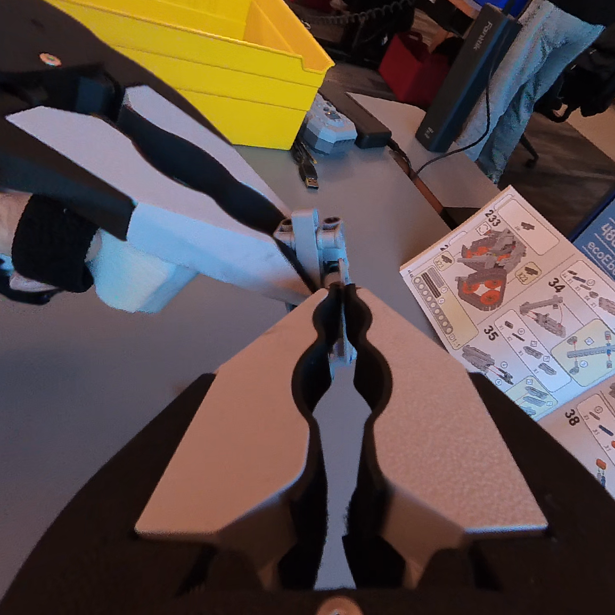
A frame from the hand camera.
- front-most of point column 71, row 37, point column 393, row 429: point column 393, row 429
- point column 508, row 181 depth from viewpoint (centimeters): 264.3
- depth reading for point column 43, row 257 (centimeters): 15.0
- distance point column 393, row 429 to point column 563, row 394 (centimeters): 27.9
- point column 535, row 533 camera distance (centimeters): 6.0
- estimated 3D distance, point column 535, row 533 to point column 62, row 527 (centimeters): 7.1
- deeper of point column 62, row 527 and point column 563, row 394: point column 563, row 394
